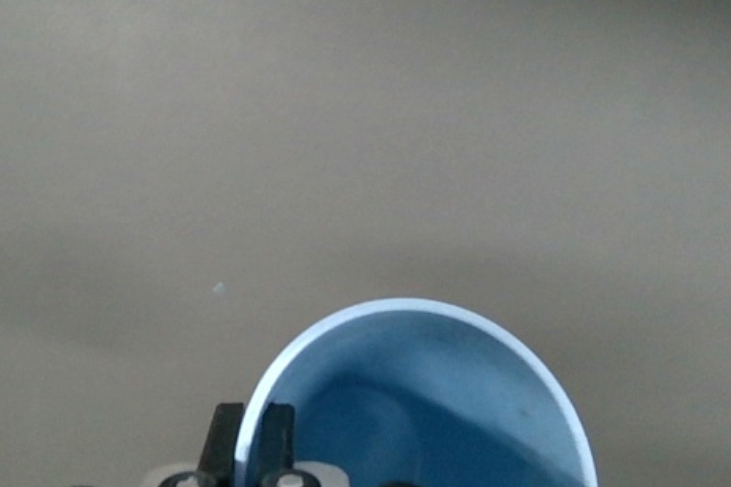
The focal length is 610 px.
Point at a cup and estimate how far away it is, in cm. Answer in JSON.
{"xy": [448, 434], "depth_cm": 19.2}
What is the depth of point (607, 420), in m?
0.489
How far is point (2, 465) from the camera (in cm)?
52.1
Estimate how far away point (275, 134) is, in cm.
45.3
